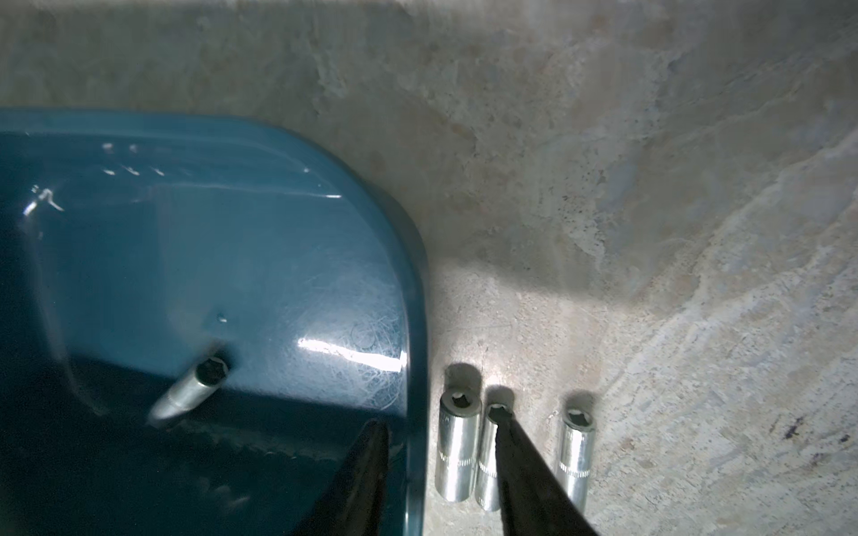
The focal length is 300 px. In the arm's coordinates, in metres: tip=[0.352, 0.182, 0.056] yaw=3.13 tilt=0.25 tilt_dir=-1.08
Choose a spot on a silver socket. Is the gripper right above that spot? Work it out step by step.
Silver socket: at (460, 412)
Going straight down, the gripper lands at: (450, 349)
Gap right in the image ≈ 0.006 m
Gap up in the image ≈ -0.022 m
Image right, in the arm's axes = (cos(yaw), sin(yaw)) = (cos(3.13), sin(3.13)) = (-1.000, 0.012)
Image up, in the arm's axes = (-sin(yaw), cos(yaw)) = (-0.012, -1.000)
Move = gap right · image right + gap up · image up = 0.006 · (-1.000, 0.012) + (-0.022) · (-0.012, -1.000) = (-0.006, 0.022) m
New position = tip + move = (0.352, 0.182) + (-0.006, 0.022) = (0.346, 0.204) m
Length of the move = √((-0.006)² + 0.022²) = 0.023 m
Lined up (within 0.02 m)? 0.023 ≥ 0.02, so no
